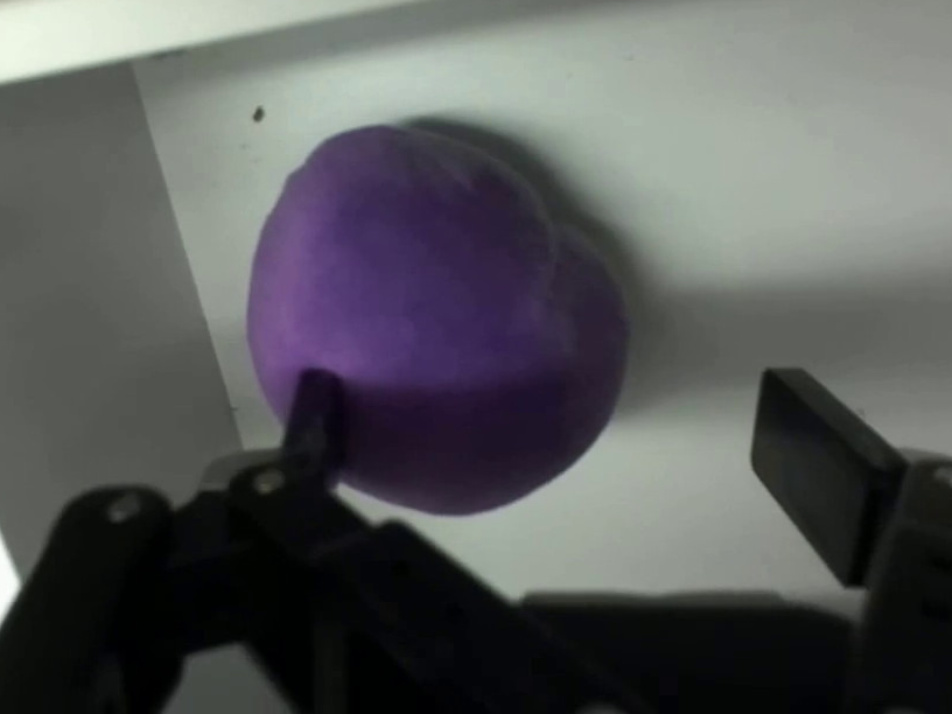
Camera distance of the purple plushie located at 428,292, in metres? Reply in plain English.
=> The z-distance from the camera to the purple plushie located at 428,292 is 0.145 m.
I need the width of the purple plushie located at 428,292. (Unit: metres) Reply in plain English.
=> The purple plushie located at 428,292 is roughly 0.053 m across.
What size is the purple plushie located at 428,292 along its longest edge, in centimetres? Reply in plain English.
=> Tip to tip, the purple plushie located at 428,292 measures about 7.5 cm.
